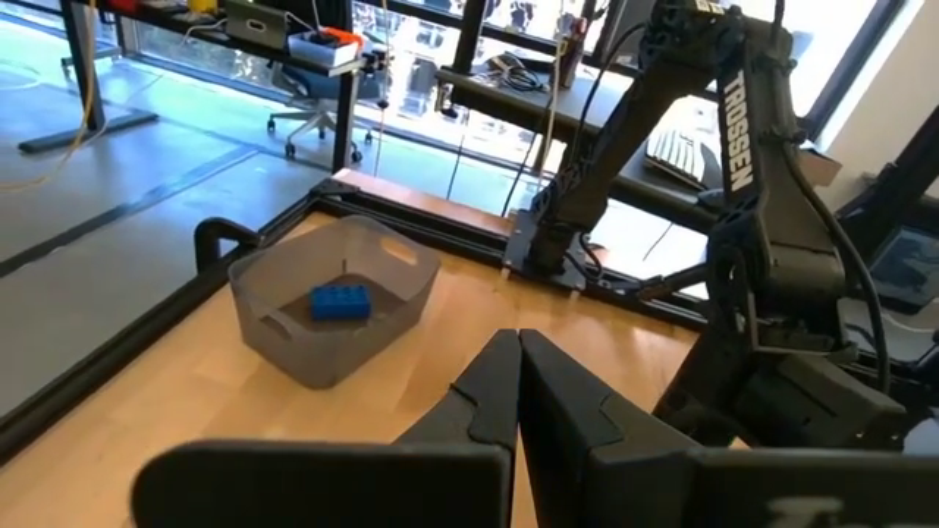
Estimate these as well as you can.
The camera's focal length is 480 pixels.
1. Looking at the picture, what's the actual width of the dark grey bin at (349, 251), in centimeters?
23.1
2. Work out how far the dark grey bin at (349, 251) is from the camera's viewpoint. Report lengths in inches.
24.8
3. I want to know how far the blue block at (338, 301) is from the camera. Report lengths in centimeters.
55.1
